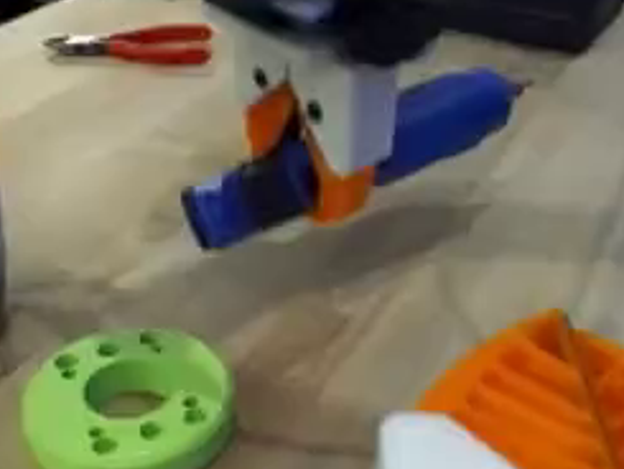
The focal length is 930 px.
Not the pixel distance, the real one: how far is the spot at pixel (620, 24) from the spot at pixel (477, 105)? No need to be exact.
Around 42 cm.
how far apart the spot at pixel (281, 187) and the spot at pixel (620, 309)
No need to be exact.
Around 19 cm.
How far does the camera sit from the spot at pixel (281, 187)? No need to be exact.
Around 46 cm.
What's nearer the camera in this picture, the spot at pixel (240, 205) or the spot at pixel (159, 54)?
The spot at pixel (240, 205).
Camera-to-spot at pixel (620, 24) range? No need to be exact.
Around 87 cm.
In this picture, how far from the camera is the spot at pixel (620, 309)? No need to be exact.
Around 48 cm.
